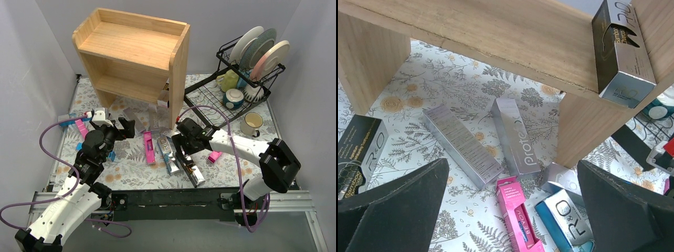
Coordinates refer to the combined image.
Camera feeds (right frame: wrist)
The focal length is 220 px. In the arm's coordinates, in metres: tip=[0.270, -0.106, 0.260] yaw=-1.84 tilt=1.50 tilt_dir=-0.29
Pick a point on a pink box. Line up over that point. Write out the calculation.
Pink box: pixel (521, 226)
Going straight down, the gripper lands at: (463, 236)
Gap right in the image ≈ 0.083 m
Gap up in the image ≈ 0.015 m
Image right, in the arm's axes = (cos(yaw), sin(yaw)) = (cos(-1.84), sin(-1.84)) = (-0.266, -0.964)
Image up, in the arm's axes = (-sin(yaw), cos(yaw)) = (0.964, -0.266)
Move = gap right × image right + gap up × image up = 0.083 × (-0.266, -0.964) + 0.015 × (0.964, -0.266) = (-0.008, -0.084) m
Goal = tip + move = (0.270, -0.106) + (-0.008, -0.084) = (0.262, -0.190) m
Distance to move = √((-0.008)² + (-0.084)²) = 0.084 m
Already lined up (within 0.02 m)? 0.084 ≥ 0.02, so no
